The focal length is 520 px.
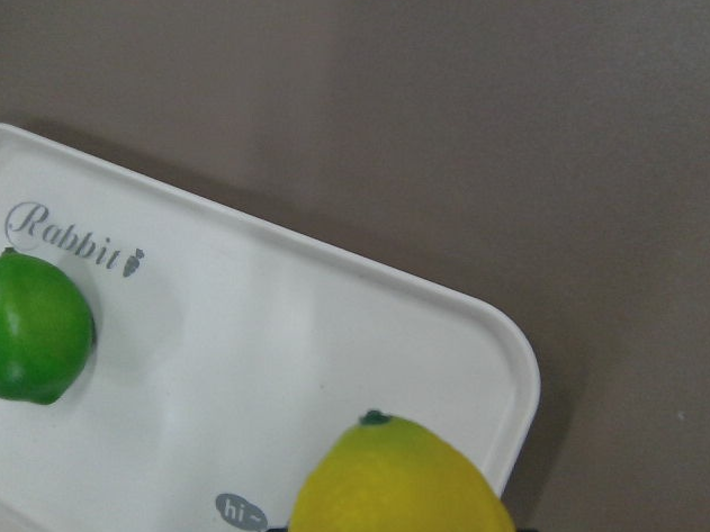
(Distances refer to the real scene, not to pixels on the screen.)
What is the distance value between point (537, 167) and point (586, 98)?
3.0cm

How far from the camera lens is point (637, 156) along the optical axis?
19.1 centimetres

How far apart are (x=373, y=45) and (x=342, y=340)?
125 mm

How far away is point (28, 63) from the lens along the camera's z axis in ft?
0.86

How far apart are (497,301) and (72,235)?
0.21 m

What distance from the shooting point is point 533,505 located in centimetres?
21.4

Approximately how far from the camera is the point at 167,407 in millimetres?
257

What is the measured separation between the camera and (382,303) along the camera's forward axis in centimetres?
22.1

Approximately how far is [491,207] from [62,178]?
0.690 feet

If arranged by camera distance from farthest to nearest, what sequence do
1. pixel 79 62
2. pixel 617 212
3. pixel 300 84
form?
1. pixel 79 62
2. pixel 300 84
3. pixel 617 212

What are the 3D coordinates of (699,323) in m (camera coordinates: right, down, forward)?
(0.127, 0.021, 0.191)

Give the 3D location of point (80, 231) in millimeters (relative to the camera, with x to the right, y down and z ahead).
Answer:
(-138, -18, 262)

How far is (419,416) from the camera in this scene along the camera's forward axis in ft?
0.72

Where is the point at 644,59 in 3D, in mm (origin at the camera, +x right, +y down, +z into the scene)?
(104, -75, 187)

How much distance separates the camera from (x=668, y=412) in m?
0.20

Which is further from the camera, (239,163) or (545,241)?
(239,163)

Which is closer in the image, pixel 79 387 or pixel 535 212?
pixel 535 212

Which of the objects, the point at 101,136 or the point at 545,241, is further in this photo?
the point at 101,136

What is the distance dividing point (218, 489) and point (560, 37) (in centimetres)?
24.8

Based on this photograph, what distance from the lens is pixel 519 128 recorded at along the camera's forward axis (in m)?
0.20

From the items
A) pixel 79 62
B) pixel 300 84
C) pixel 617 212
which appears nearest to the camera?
pixel 617 212

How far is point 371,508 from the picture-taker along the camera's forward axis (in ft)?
0.37

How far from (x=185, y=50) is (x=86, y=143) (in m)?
0.07
